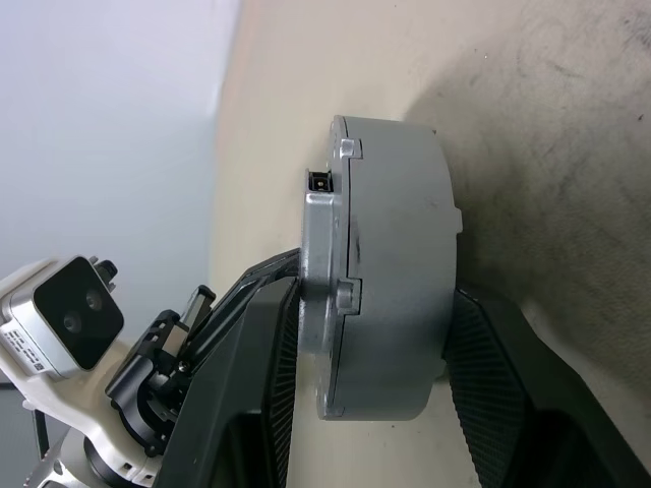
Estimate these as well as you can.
**Question:** distance from pixel 239,77 to the grey motor housing at 392,294? A rough figure will do.
**Answer:** That's roughly 56 centimeters.

**Question:** Give me the range from the camera to the grey motor housing at 392,294. A rough figure will do.
**Answer:** I'd say 8 centimeters.

**Question:** Say which is nearer to the lens: pixel 584,238 or pixel 146,393.
**Answer:** Pixel 584,238 is closer.

**Question:** Please estimate how far pixel 219,110 lies from pixel 584,238. A rough figure will do.
**Answer:** Just about 74 centimeters.

